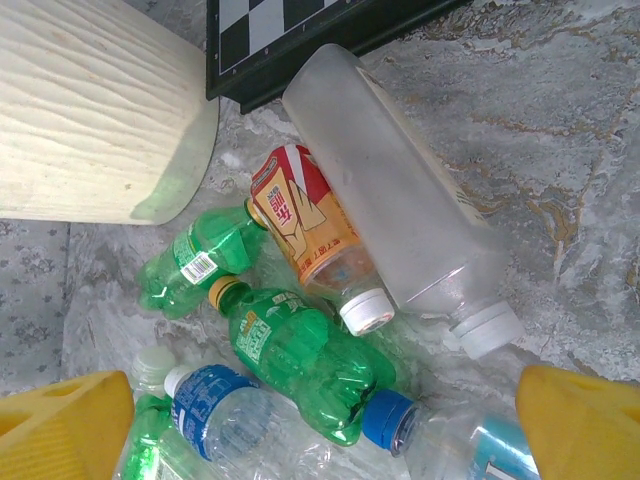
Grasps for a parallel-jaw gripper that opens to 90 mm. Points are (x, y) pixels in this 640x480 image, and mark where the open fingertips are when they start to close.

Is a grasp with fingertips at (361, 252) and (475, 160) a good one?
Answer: Yes

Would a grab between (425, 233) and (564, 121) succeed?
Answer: No

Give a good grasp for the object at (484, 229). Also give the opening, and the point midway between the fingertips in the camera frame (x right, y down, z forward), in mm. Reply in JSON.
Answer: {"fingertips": [[351, 233], [448, 128]], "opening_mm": 86, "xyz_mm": [46, -34, 238]}

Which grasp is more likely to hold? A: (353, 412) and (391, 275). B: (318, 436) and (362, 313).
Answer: B

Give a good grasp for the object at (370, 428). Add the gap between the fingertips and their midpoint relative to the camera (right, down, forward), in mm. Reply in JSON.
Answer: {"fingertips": [[294, 416], [347, 304]], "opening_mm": 90, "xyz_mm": [-1, 81, 257]}

